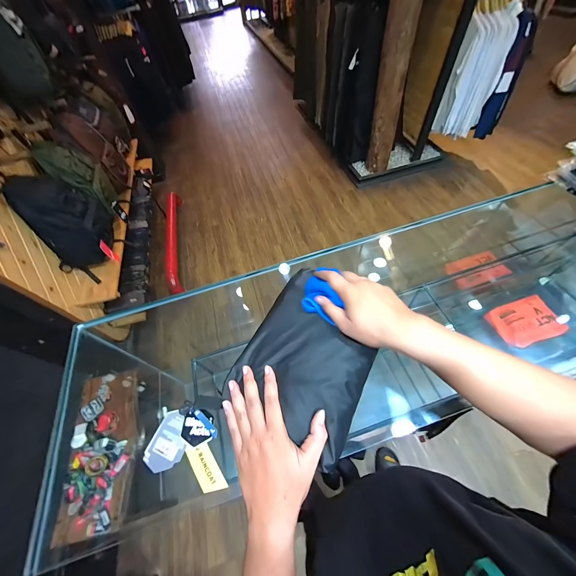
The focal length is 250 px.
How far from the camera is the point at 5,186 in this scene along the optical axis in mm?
1089

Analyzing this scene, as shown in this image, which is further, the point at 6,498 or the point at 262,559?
the point at 6,498

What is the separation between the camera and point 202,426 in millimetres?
423

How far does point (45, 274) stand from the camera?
4.080 ft

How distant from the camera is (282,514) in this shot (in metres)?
0.32

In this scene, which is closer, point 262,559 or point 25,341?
point 262,559

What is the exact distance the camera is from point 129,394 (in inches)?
48.44

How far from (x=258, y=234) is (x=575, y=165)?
2.13 m

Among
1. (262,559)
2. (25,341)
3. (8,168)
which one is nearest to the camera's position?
(262,559)

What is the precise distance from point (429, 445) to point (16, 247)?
7.621ft

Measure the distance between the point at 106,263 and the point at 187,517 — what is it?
58.44 inches

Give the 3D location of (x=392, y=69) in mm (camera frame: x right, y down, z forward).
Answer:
(840, -1748, 2002)

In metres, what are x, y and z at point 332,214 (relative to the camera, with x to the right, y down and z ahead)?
(0.446, -0.745, 2.516)

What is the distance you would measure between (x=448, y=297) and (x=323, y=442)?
152.8 centimetres

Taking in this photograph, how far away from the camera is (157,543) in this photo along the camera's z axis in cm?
130.6

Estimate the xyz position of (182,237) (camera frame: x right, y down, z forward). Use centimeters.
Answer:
(-107.5, -51.4, 253.3)

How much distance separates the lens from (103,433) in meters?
1.09

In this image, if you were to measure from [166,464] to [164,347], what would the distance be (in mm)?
1692

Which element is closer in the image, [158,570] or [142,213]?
[158,570]

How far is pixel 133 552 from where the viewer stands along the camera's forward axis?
4.522 ft

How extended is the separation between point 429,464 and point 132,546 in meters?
1.71

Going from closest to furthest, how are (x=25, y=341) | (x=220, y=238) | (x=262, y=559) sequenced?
(x=262, y=559) → (x=25, y=341) → (x=220, y=238)

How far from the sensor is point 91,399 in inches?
47.83
